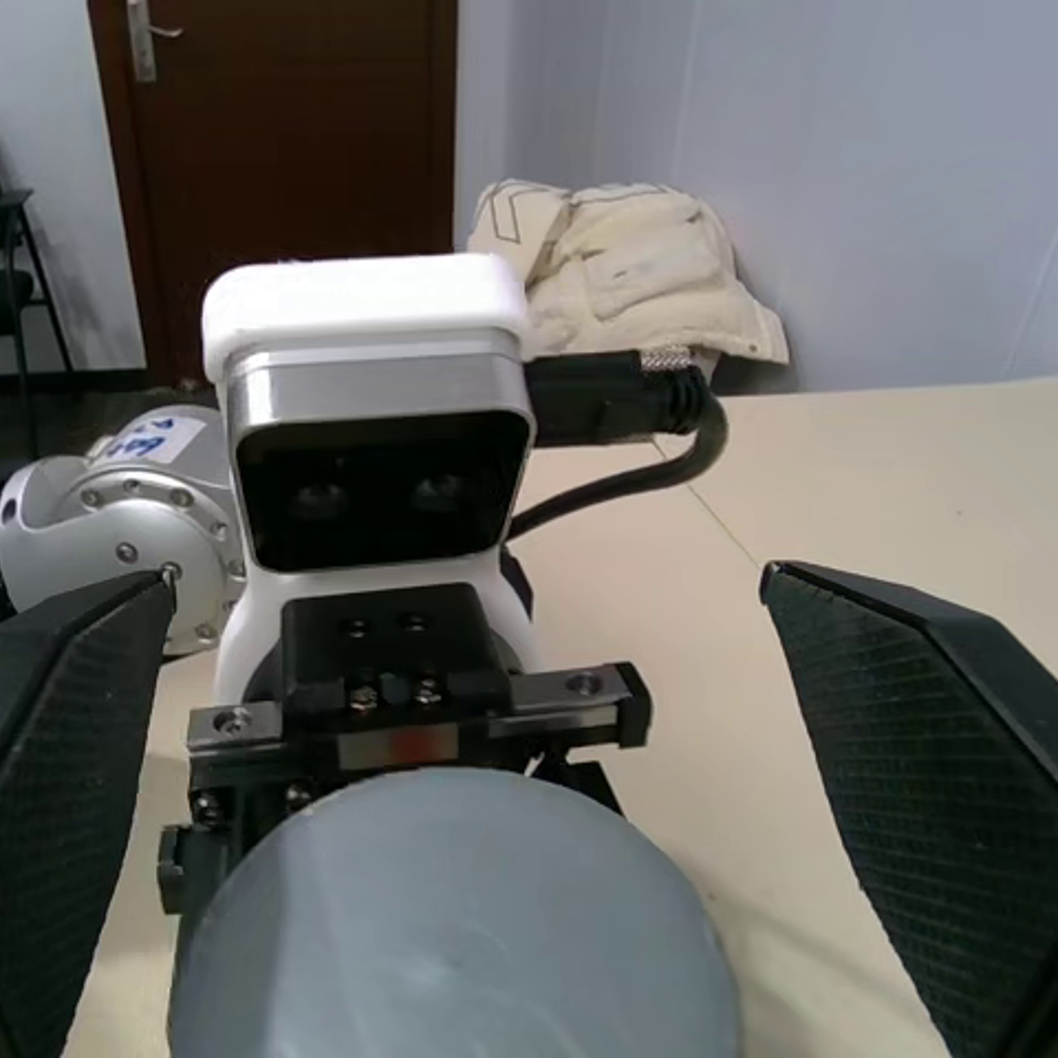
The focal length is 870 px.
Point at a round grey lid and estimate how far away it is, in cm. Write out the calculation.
Pixel: (441, 909)
Edge pixels: (206, 913), (704, 913)
Size in pixels = 704 − 206 = 498 px
True size ≈ 5.0 cm
Distance from the camera = focal length × true size / size in pixels = 870 × 5.0 / 498 = 8.7 cm
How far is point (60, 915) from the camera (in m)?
0.069
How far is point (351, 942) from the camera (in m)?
0.078
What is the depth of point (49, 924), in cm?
6.7
